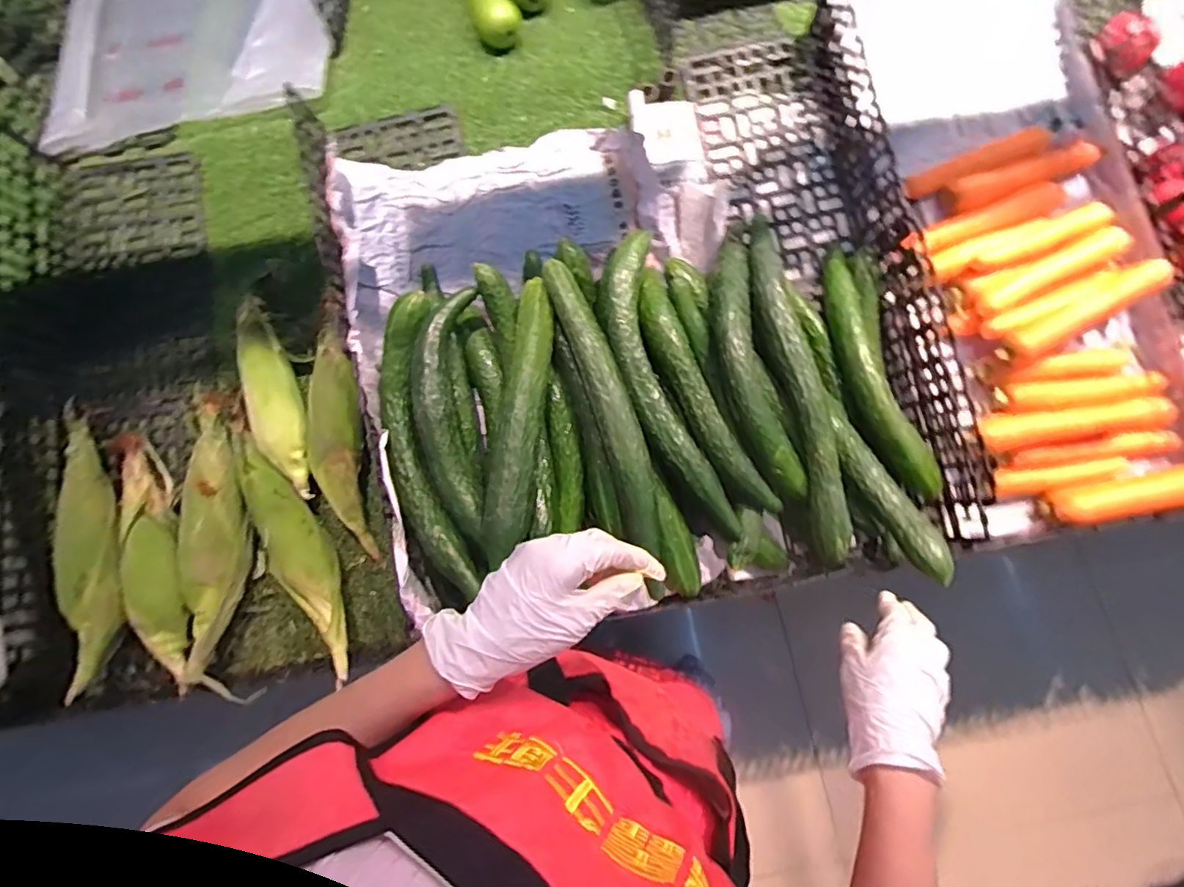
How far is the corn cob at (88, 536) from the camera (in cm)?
66.0
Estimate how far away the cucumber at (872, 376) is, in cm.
72.2
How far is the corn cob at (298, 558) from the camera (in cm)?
69.1
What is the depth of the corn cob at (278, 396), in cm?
71.8
